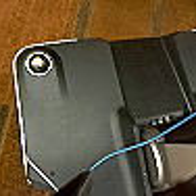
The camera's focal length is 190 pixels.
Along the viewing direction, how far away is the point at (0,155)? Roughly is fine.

about 66 cm

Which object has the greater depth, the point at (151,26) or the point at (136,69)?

the point at (151,26)

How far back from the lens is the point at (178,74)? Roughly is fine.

about 51 cm

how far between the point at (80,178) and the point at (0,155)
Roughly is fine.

about 64 cm

